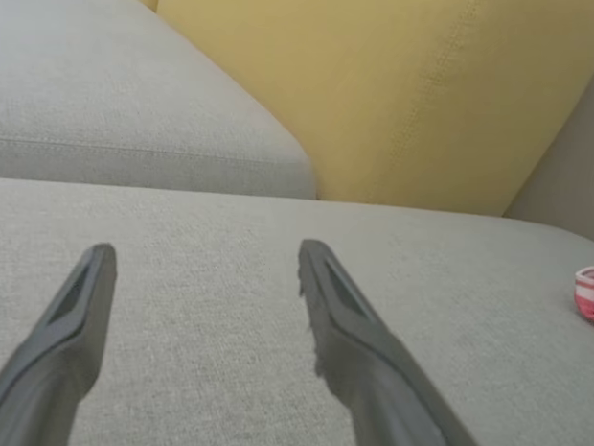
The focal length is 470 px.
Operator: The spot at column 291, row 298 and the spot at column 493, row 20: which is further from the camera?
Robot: the spot at column 493, row 20
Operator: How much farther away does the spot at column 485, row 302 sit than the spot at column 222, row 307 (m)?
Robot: 0.108 m
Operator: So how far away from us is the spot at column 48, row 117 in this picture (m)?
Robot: 0.452 m
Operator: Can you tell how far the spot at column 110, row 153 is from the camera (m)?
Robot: 0.476 m
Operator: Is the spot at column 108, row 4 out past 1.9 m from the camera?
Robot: no
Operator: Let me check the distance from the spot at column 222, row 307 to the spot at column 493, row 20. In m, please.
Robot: 0.504 m
